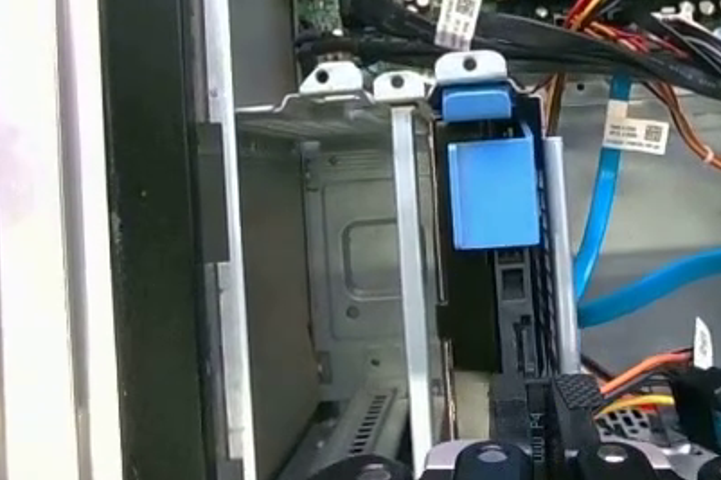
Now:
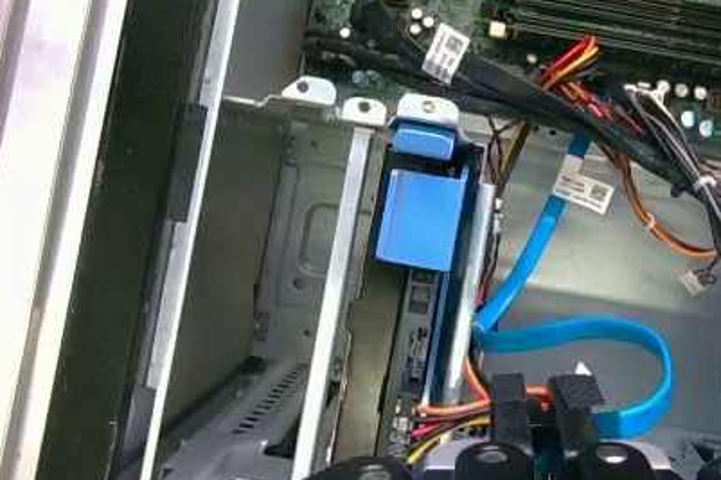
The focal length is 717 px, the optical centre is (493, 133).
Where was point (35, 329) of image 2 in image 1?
[84, 433]
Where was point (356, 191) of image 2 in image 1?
[411, 179]
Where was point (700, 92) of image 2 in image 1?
out of view
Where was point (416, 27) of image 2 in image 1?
[412, 8]
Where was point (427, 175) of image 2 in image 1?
[487, 142]
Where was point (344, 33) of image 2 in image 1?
[337, 32]
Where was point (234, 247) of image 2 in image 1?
[278, 288]
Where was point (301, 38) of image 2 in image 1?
[292, 50]
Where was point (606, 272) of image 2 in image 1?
[673, 219]
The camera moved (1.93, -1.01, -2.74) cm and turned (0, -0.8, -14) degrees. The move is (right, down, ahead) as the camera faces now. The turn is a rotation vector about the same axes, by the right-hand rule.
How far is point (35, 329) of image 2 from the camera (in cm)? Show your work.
Same point in image 1: (84, 433)
Lens distortion: too large to triangulate
Depth by eye ≈ 35.6 cm
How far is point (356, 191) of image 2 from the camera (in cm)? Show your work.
Same point in image 1: (411, 179)
Lens distortion: small
With the camera's turn undone = (411, 179) rotated by (0, 0.8, 14) degrees = (412, 159)
Parallax in x = 412 − 356 = 56 px
Pixels from centre = 412 − 493 = -81 px
Depth = (focal length × move right − pixels from centre × move ahead) / parallax = (717 × 1.93 − (-81) × (-2.74)) / 56 = (1383.81 − 221.94) / 56 = 1161.87 / 56 = 20.7 cm
